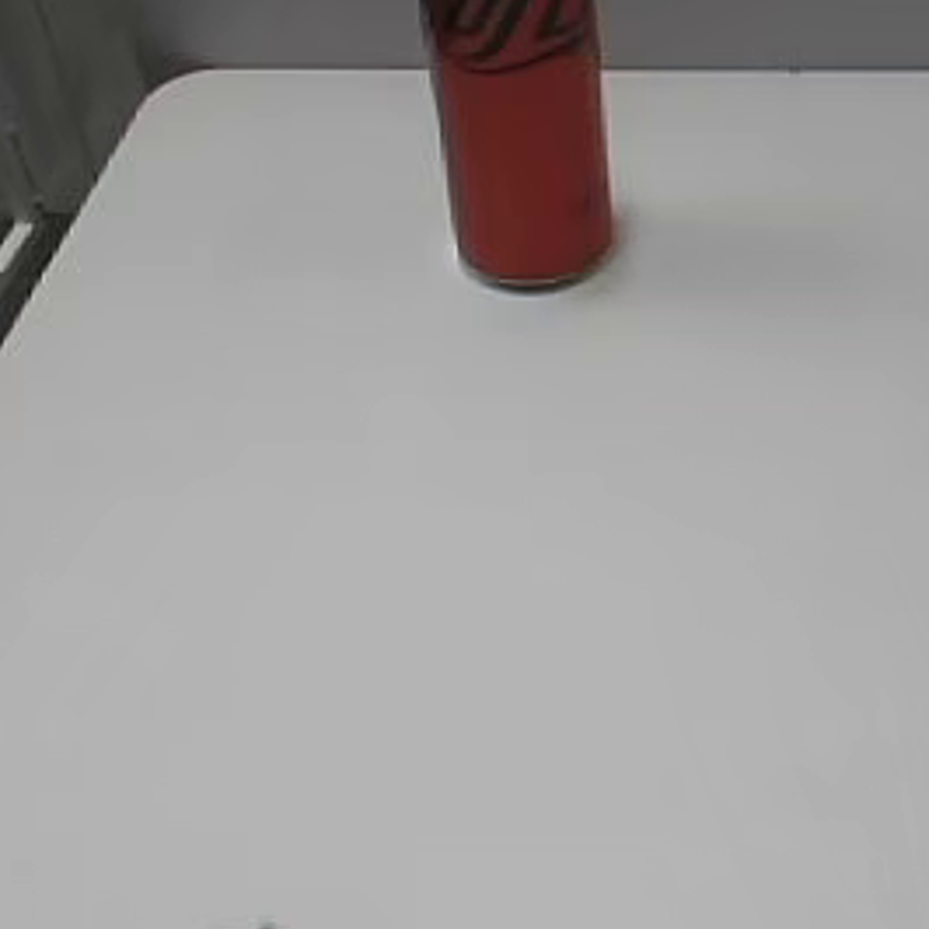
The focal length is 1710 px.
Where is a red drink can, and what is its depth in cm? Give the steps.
Location: (508, 54)
Edge pixels: (433, 62), (600, 49)
Span in pixels = √((600 − 433)² + (62 − 49)²) = 168 px
Physical span ≈ 5.2 cm
Depth = focal length × physical span ÷ span in pixels = 1710 × 5.2 ÷ 168 = 52.9 cm
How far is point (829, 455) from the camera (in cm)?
51.1
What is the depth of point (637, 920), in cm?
39.6
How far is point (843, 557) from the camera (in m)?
0.480
